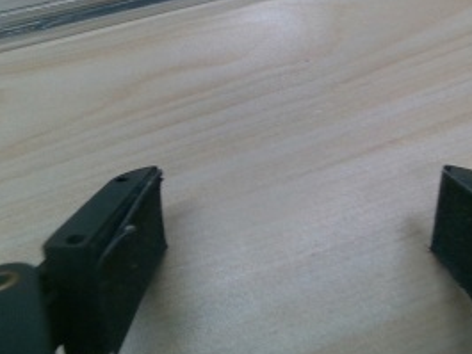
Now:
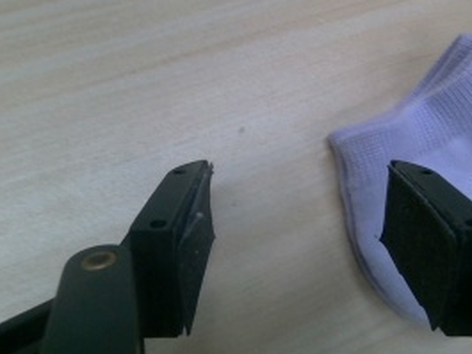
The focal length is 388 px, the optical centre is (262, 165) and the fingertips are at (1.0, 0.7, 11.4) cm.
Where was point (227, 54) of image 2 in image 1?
[437, 138]
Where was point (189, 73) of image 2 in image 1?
[399, 161]
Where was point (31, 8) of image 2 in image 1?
[238, 105]
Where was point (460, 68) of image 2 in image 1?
out of view
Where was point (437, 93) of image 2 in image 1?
out of view
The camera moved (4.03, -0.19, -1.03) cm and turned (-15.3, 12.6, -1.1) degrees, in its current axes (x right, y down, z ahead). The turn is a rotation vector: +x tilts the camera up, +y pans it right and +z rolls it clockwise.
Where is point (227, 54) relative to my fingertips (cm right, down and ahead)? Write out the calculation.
In image 1: (437, 138)
Lens distortion: small
Corrected for the turn = (437, 138) rotated by (15.3, -12.6, 1.1) degrees = (350, 37)
Disparity in x = 350 - 227 = 123 px
Pixels from centre = 350 - 262 = 88 px
Depth = (focal length * move right - pixels from centre * move ahead) / disparity = (388 * 4.03 - 88 * (-1.03)) / 123 = (1563.64 - (-90.64)) / 123 = 1654.28 / 123 = 13.4 cm
Right of the camera = (x - centre x) * depth / focal length = (227 - 262) * 13.4 / 388 = -1.2 cm
Down from the camera = (y - centre y) * depth / focal length = (54 - 165) * 13.4 / 388 = -3.8 cm
From the fingertips = (right, down, depth) - fingertips = (-1.2, -3.8, 13.4) - (1.0, 0.7, 11.4) = (-2.2, -4.5, 2.0) cm
If I closed now, would that point be between the fingertips? no
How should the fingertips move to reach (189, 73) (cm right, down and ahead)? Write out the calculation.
In image 1: (399, 161)
Lens distortion: small
Corrected for the turn = (399, 161) rotated by (15.3, -12.6, 1.1) degrees = (312, 59)
Disparity in x = 312 - 189 = 123 px
Pixels from centre = 312 - 262 = 50 px
Depth = (focal length * move right - pixels from centre * move ahead) / disparity = (388 * 4.03 - 50 * (-1.03)) / 123 = (1563.64 - (-51.5)) / 123 = 1615.14 / 123 = 13.1 cm
Right of the camera = (x - centre x) * depth / focal length = (189 - 262) * 13.1 / 388 = -2.5 cm
Down from the camera = (y - centre y) * depth / focal length = (73 - 165) * 13.1 / 388 = -3.1 cm
From the fingertips = (right, down, depth) - fingertips = (-2.5, -3.1, 13.1) - (1.0, 0.7, 11.4) = (-3.5, -3.8, 1.7) cm
If I closed now, would that point be between the fingertips? no
